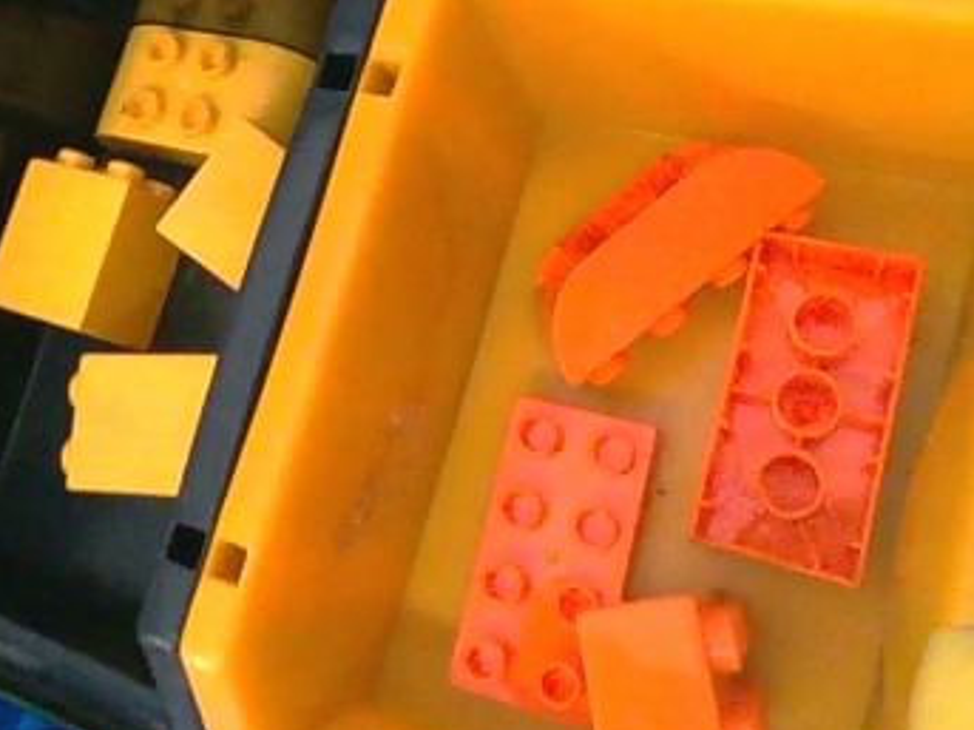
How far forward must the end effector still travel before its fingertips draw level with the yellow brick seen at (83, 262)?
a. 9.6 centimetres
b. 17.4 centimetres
b. 17.4 centimetres
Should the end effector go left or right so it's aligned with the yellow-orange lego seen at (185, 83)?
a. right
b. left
b. left
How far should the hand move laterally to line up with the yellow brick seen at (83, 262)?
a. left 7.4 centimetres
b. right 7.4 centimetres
a. left 7.4 centimetres
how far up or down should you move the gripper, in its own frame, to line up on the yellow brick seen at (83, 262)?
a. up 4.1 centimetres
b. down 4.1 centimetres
b. down 4.1 centimetres
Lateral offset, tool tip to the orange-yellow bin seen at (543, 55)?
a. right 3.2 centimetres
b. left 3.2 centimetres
a. right 3.2 centimetres
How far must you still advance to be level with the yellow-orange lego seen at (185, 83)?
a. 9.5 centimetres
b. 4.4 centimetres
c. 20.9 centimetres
c. 20.9 centimetres
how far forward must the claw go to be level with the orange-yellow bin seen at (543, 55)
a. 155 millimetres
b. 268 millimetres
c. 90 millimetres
a. 155 millimetres
